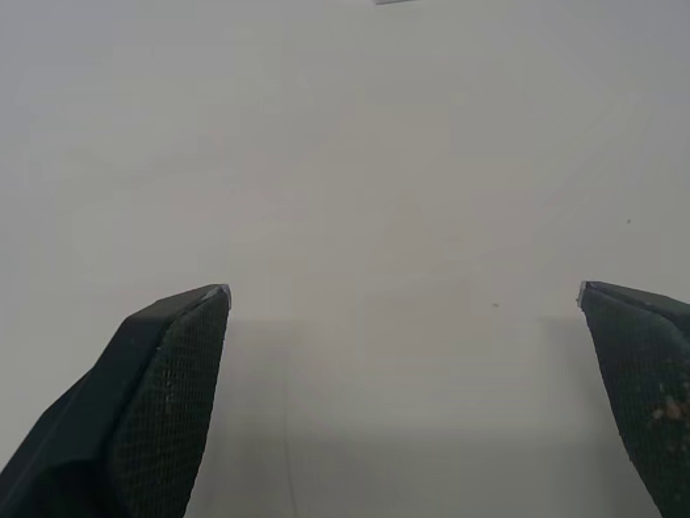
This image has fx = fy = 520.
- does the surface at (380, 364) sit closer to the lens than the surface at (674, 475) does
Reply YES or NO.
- NO
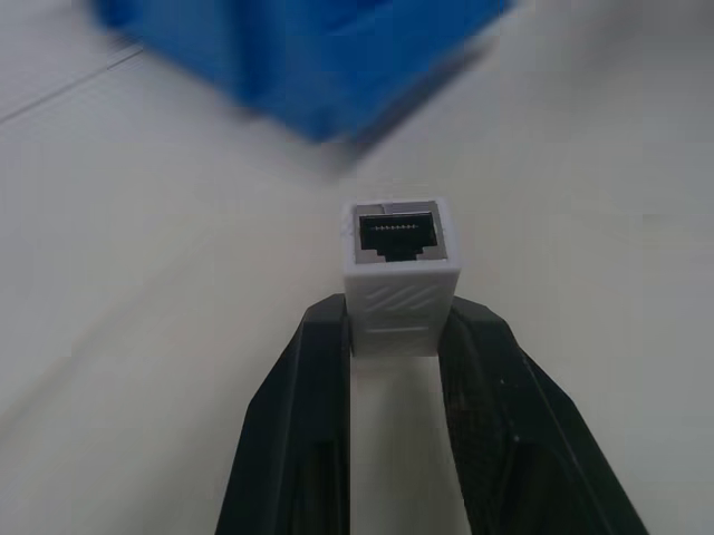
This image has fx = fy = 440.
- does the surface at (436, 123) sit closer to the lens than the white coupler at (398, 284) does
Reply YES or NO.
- NO
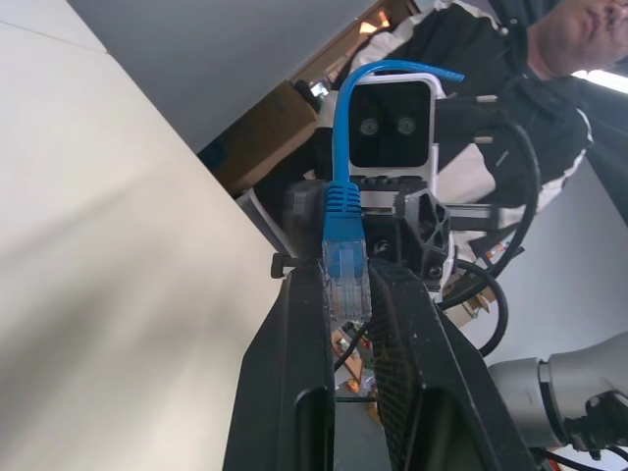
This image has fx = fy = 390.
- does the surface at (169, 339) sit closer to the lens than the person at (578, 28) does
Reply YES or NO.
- YES
